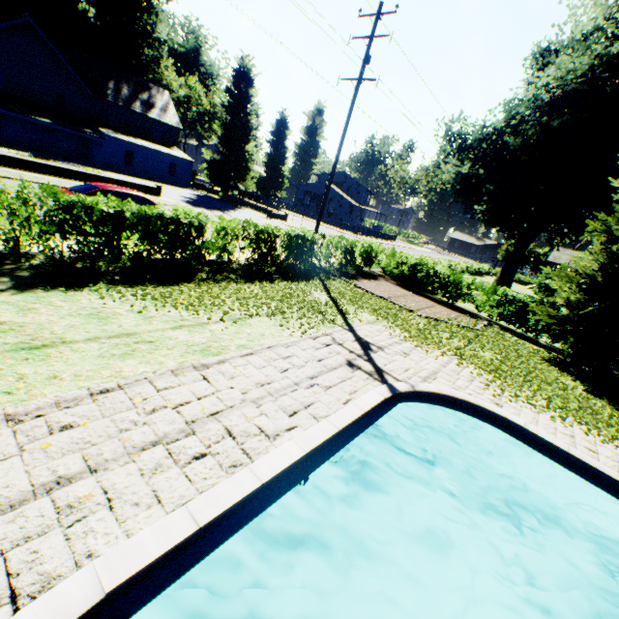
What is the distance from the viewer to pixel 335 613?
5262 millimetres

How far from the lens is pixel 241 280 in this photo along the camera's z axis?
10734mm

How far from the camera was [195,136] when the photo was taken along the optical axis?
78.6 metres

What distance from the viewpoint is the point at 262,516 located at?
169 inches

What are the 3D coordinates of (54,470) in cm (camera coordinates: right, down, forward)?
(-265, 168, 322)

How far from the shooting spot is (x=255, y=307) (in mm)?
9000

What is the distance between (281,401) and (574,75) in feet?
96.7

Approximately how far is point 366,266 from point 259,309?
12.7 metres

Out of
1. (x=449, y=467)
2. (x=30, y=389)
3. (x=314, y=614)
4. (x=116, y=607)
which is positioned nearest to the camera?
(x=116, y=607)

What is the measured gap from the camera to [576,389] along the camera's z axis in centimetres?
1023

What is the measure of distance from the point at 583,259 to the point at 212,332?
14625 mm

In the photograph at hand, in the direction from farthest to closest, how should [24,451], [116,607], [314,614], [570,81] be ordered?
[570,81] > [314,614] > [24,451] > [116,607]

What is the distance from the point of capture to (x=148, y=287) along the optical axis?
8031 mm

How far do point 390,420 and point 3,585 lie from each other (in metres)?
6.42

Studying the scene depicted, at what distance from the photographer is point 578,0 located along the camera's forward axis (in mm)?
19938

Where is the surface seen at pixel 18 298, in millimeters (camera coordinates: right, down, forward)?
(-5612, -215, 5977)

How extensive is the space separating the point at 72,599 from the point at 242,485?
1.63 meters

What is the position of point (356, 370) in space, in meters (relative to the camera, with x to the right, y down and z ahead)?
(1.08, 1.41, 7.11)

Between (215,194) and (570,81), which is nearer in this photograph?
(570,81)

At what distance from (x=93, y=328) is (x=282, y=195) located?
5706 cm

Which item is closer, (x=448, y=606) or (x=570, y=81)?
(x=448, y=606)

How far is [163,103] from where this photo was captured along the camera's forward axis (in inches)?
1635
